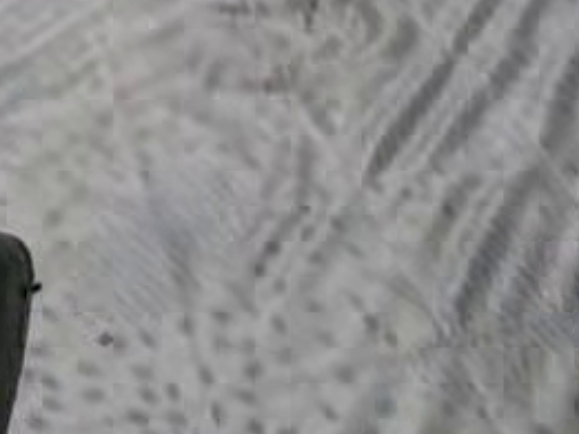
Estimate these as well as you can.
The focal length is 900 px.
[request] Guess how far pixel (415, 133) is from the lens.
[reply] about 471 mm
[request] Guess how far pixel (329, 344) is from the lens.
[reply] about 367 mm
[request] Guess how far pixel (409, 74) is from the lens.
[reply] about 513 mm
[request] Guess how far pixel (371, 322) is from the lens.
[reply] about 376 mm
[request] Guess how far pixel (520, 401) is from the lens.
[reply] about 347 mm
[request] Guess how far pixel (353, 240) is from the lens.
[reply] about 412 mm
